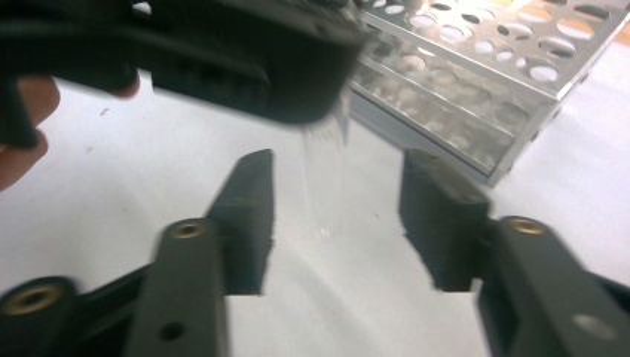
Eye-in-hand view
<question>How far is the spot at pixel (627, 113) away from the desk @ (134, 179)? In cm, please. Round it. Number only.</question>
<answer>36</answer>
<question>Quick one: depth of the spot at pixel (419, 110)? In cm, please. Round it. Number only.</question>
<answer>22</answer>
<question>what depth is the spot at pixel (413, 118) at
In cm, please. Round it. Number only.</question>
<answer>23</answer>
<question>What's the camera's distance to the spot at pixel (627, 113)? In cm, please. Round it. Number only.</question>
<answer>24</answer>
